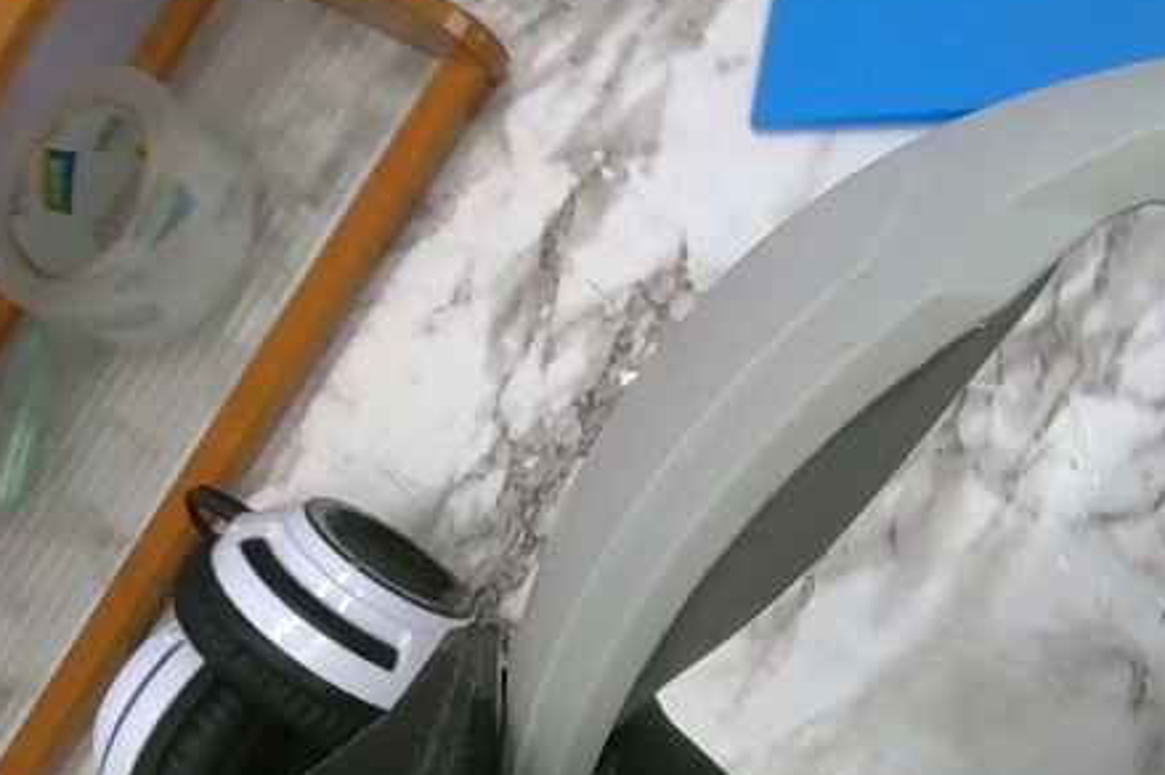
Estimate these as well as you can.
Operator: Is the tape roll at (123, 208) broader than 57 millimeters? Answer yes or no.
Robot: yes
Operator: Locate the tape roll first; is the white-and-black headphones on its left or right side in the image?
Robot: right
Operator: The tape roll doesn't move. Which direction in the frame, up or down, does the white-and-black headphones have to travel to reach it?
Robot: up
